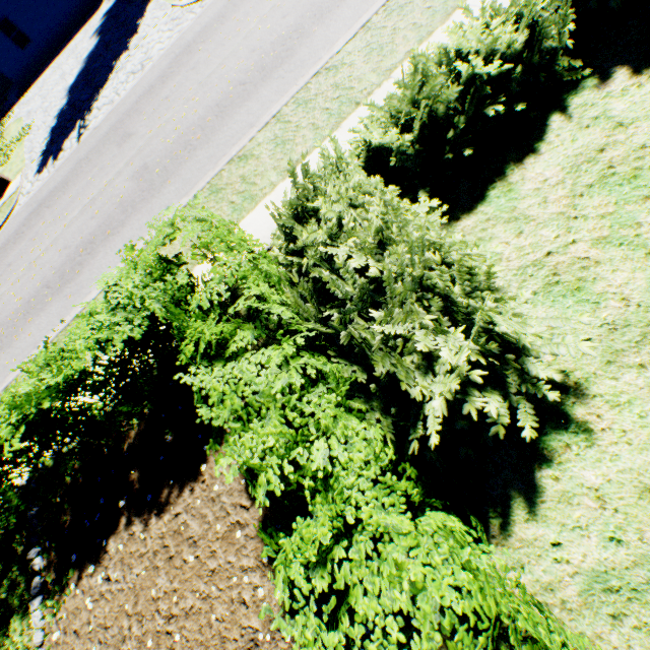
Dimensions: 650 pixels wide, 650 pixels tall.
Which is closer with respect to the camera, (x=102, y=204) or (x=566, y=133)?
(x=566, y=133)

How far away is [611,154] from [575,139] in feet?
1.61

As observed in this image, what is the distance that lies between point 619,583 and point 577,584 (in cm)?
30

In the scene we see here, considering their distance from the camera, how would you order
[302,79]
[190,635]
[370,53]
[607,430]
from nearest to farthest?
[607,430], [190,635], [370,53], [302,79]

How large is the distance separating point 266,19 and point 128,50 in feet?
31.5

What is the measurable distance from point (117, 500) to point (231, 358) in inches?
164

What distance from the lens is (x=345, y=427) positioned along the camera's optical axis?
103 inches

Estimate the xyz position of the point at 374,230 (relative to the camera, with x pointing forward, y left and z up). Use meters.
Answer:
(3.77, -0.57, 1.10)

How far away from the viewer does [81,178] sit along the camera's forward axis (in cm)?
1148

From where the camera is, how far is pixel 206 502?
468 cm

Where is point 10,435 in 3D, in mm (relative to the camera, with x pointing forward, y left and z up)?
(4422, 4277, -1499)

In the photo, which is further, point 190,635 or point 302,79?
point 302,79

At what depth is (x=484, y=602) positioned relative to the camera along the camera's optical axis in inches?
71.5

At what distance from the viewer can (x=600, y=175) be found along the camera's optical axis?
391 cm

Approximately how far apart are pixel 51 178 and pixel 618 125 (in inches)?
686

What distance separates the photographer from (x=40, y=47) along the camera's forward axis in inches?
886

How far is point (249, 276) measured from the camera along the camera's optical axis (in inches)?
136

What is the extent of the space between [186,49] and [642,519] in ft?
53.3

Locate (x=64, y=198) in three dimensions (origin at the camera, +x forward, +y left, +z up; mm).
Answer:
(11516, 9230, 4480)

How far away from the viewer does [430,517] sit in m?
2.50

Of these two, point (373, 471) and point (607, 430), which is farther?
point (607, 430)

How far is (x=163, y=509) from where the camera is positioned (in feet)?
16.3

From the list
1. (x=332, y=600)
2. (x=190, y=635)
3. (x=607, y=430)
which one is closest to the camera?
(x=332, y=600)
